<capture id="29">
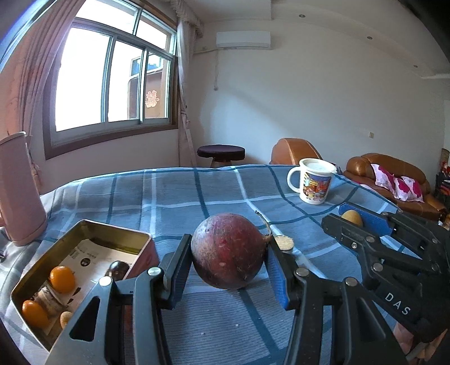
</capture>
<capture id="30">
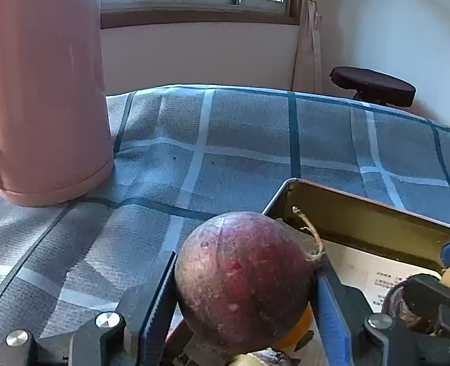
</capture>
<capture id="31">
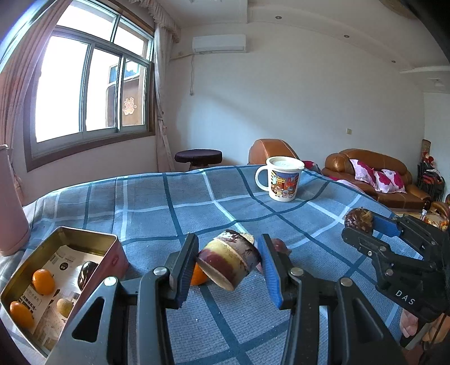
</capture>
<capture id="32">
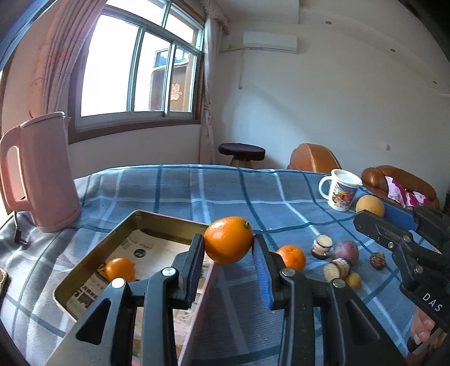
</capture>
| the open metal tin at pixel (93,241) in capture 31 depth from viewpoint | 20cm |
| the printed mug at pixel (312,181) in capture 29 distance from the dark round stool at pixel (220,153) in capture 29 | 175cm |
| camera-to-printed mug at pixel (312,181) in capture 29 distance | 38cm |
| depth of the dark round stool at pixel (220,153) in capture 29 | 204cm |
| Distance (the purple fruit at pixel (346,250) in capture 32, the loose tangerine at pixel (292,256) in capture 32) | 10cm |
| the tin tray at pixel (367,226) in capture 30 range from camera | 23cm |
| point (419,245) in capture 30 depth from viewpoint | 21cm |
